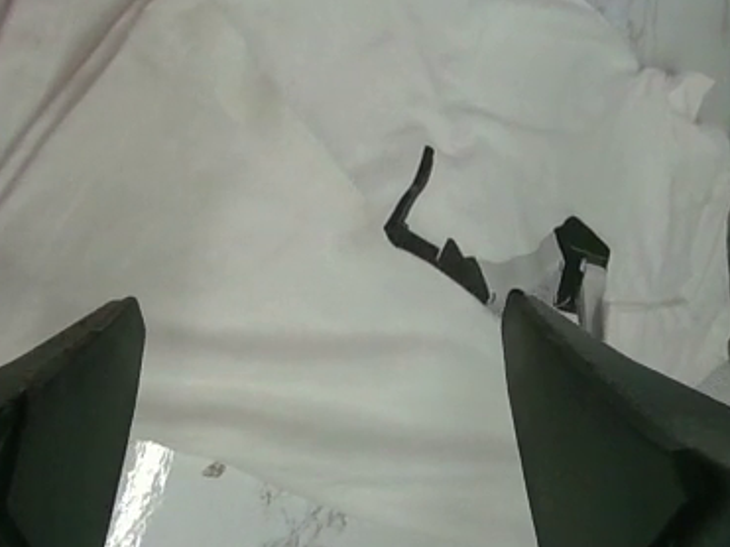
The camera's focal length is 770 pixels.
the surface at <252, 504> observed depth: 13.1 inches.
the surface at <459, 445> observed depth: 17.4 inches.
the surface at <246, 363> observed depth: 12.6 inches.
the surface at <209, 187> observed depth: 11.5 inches.
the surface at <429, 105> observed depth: 15.2 inches.
